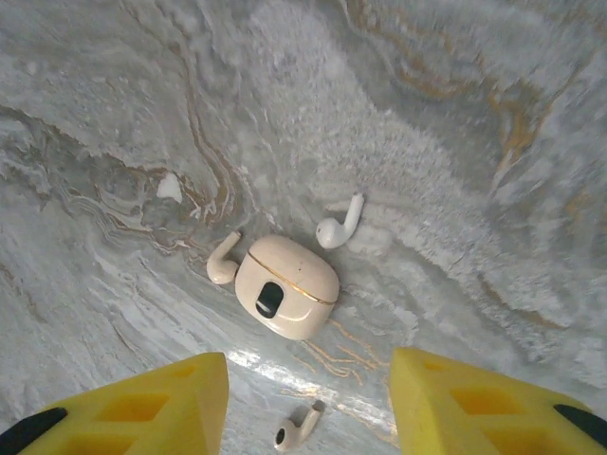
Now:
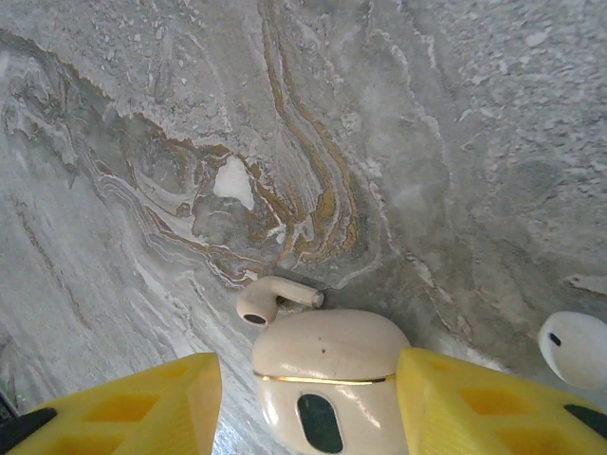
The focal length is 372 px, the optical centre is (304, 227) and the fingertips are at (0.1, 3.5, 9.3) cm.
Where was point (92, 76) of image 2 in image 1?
[71, 132]
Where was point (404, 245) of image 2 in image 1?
[260, 205]
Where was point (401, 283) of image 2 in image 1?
[261, 226]
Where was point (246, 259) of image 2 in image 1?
[177, 233]
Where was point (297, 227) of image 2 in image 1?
[207, 207]
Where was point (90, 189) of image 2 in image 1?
[60, 208]
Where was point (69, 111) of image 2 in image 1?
[48, 156]
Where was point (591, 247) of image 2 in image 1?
[331, 191]
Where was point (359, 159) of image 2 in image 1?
[237, 166]
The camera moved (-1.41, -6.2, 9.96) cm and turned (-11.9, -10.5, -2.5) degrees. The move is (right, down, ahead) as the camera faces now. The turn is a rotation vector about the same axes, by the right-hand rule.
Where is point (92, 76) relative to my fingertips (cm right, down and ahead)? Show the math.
In image 1: (71, 132)
Lens distortion: small
With the camera's turn undone = (71, 132) rotated by (11.9, 10.5, 2.5) degrees = (149, 48)
Parallax in x = 149 − 92 = 57 px
Pixels from centre = 149 − 304 = -155 px
Depth = (focal length × move right − pixels from centre × move ahead) ÷ parallax = (372 × (-1.41) − (-155) × 9.96) ÷ 57 = (-524.52 − (-1543.8)) ÷ 57 = 1019.28 ÷ 57 = 17.9 cm
Right of the camera ≈ -10.4 cm
Down from the camera ≈ -7.4 cm
Offset = (right, down, depth) − fingertips = (-10.4, -7.4, 17.9) − (0.1, 3.5, 9.3) = (-10.5, -10.9, 8.6) cm
Would closing now pinch that exact spot? no
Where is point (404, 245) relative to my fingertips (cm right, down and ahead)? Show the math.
In image 1: (260, 205)
Lens distortion: small
With the camera's turn undone = (260, 205) rotated by (11.9, 10.5, 2.5) degrees = (331, 125)
Parallax in y = 125 − 245 = -120 px
Pixels from centre = 125 − 227 = -102 px
Depth = (focal length × move down − pixels from centre × move ahead) ÷ parallax = (372 × (-6.2) − (-102) × 9.96) ÷ (-120) = (-2306.4 − (-1015.92)) ÷ (-120) = -1290.48 ÷ (-120) = 10.8 cm
Right of the camera = (x − centre x) × depth ÷ focal length = (404 − 304) × 10.8 ÷ 372 = 2.9 cm
Down from the camera = (y − centre y) × depth ÷ focal length = (245 − 227) × 10.8 ÷ 372 = 0.5 cm
Offset = (right, down, depth) − fingertips = (2.9, 0.5, 10.8) − (0.1, 3.5, 9.3) = (2.8, -3.0, 1.5) cm
Would closing now pinch that exact spot? no
